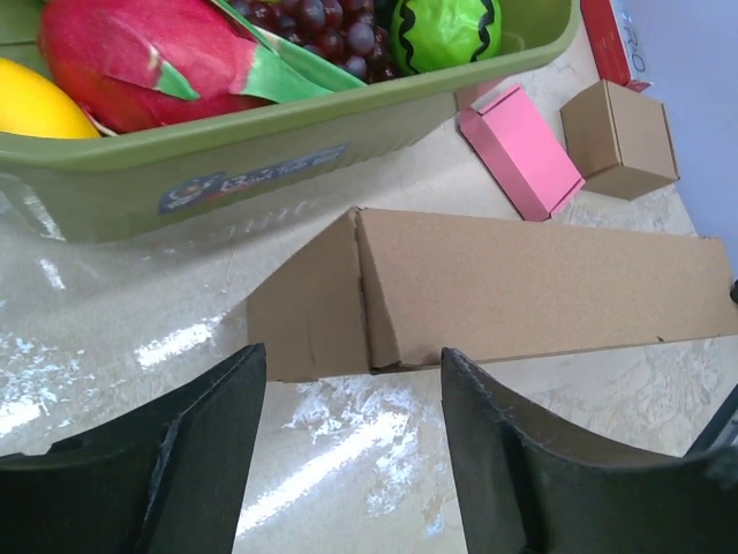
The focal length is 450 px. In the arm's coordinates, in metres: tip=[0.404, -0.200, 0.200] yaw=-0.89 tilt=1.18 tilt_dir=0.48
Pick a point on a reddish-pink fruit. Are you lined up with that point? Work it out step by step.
Reddish-pink fruit: pixel (108, 51)
Where the gripper would land, going straight down: (245, 385)
Offset right in the image ≈ -0.097 m
Offset up in the image ≈ 0.144 m
Image right, in the arm's axes = (cos(yaw), sin(yaw)) = (cos(-0.89), sin(-0.89)) = (0.629, -0.777)
Image up, in the arm's axes = (-sin(yaw), cos(yaw)) = (0.777, 0.629)
Move = offset right × image right + offset up × image up = -0.097 × (0.629, -0.777) + 0.144 × (0.777, 0.629) = (0.051, 0.166) m
New position = tip + move = (0.404, -0.200) + (0.051, 0.166) = (0.455, -0.034) m
Length of the move = √(0.051² + 0.166²) = 0.174 m
Lined up (within 0.02 m)? 0.174 ≥ 0.02, so no
